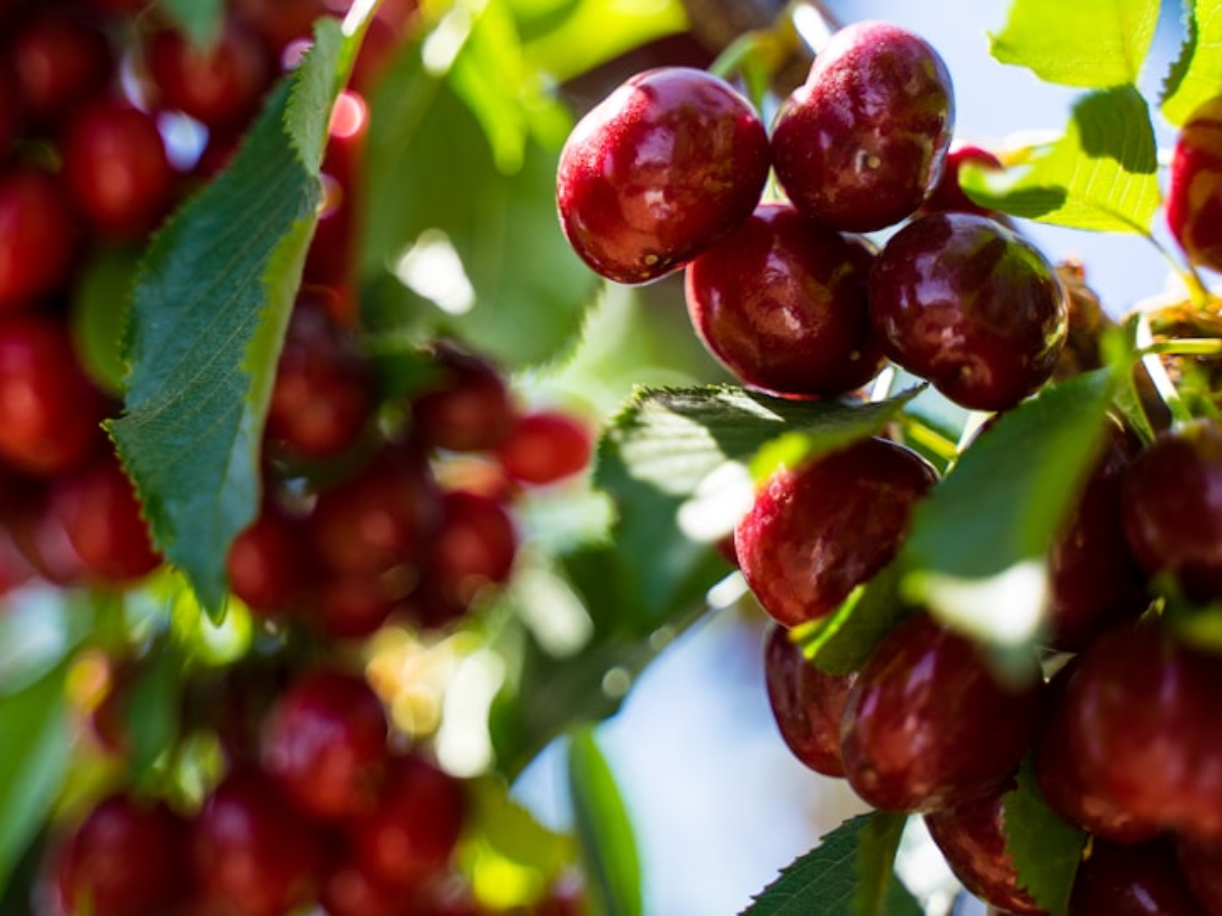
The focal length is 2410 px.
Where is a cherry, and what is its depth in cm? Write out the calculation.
Position in the image: (660, 172)
Edge pixels: (578, 252), (741, 94)
Size in the image = √((741 − 578)² + (252 − 94)²) = 227 px
Physical size ≈ 2.5 cm
Distance = focal length × physical size ÷ size in the image = 2410 × 2.5 ÷ 227 = 26.5 cm
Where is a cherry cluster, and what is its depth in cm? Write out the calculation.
Position in the image: (811, 237)
Edge pixels: (577, 130), (1066, 328)
Size in the image = √((1066 − 577)² + (328 − 130)²) = 528 px
Physical size ≈ 5.7 cm
Distance = focal length × physical size ÷ size in the image = 2410 × 5.7 ÷ 528 = 26.0 cm
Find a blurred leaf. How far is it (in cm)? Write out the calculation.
Position in the image: (218, 340)
Edge pixels: (172, 559), (320, 45)
Size in the image = √((320 − 172)² + (559 − 45)²) = 535 px
Physical size ≈ 6.2 cm
Distance = focal length × physical size ÷ size in the image = 2410 × 6.2 ÷ 535 = 27.9 cm
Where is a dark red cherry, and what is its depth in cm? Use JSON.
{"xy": [1175, 736], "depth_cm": 22.2}
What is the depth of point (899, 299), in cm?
25.2
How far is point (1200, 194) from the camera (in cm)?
27.0
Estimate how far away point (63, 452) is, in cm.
35.7
